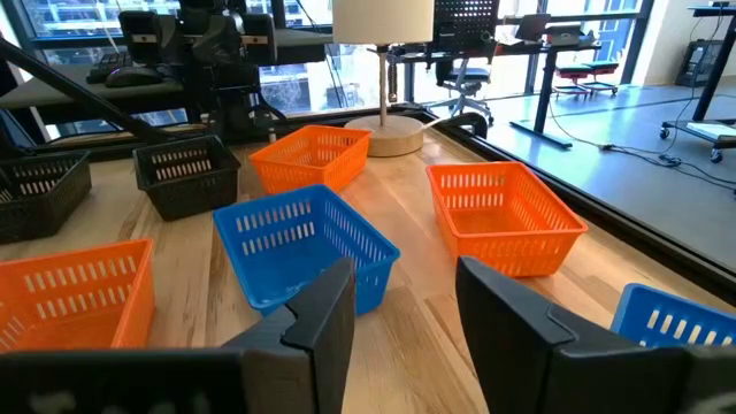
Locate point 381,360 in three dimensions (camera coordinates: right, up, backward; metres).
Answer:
(0.005, -0.106, -0.258)

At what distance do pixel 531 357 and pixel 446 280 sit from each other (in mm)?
269

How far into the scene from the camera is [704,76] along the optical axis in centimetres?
368.6

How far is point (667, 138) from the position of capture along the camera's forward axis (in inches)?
119.52

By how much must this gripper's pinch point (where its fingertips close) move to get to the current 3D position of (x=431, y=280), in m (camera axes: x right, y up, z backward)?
(0.040, -0.045, -0.221)

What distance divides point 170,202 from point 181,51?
20.6 cm

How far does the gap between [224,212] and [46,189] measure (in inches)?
15.25

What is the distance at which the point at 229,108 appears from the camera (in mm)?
668

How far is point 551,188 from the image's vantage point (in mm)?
468

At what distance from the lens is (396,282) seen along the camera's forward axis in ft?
1.080

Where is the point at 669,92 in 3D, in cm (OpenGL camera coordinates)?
(315.4, 123.4, -394.4)

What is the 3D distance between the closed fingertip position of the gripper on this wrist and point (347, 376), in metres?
0.169

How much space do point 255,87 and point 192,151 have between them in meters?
0.205

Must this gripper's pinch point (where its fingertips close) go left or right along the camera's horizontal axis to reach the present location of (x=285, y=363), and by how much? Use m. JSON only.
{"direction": "left", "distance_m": 0.021}

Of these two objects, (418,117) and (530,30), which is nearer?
(418,117)

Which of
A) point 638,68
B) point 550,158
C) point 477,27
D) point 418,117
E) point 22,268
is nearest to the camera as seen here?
point 22,268

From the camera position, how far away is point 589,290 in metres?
0.317

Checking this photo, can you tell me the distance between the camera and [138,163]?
1.513 ft

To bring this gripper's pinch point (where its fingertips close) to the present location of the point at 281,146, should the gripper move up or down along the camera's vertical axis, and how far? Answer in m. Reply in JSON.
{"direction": "up", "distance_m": 0.104}

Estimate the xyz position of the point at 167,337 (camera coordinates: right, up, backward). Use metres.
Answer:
(-0.154, -0.096, -0.275)

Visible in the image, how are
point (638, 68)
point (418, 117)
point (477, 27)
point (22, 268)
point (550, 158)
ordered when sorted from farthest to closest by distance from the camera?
point (638, 68), point (550, 158), point (477, 27), point (418, 117), point (22, 268)

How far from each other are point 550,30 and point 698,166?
4.651 ft

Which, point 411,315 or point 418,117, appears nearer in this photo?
point 411,315

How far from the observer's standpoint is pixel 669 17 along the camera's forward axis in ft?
11.642

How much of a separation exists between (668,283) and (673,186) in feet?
8.456

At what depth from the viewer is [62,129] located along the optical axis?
85.2 centimetres

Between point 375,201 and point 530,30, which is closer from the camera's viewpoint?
point 375,201
